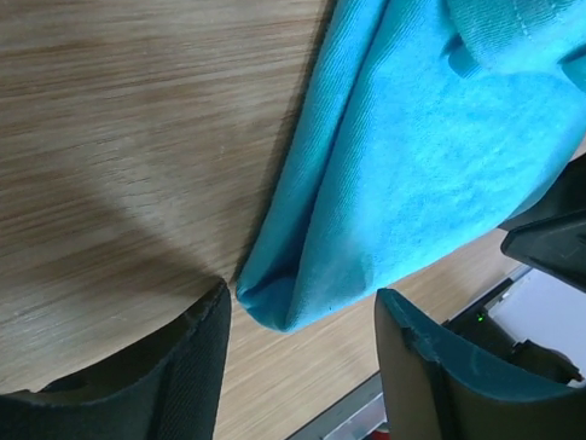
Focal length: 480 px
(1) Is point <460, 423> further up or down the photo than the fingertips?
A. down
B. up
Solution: A. down
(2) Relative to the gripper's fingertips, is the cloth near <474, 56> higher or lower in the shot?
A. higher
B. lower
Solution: A. higher
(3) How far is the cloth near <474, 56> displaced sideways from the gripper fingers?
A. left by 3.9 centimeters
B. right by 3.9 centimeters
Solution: B. right by 3.9 centimeters
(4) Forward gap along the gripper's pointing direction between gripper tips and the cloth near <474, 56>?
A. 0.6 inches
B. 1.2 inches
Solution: A. 0.6 inches
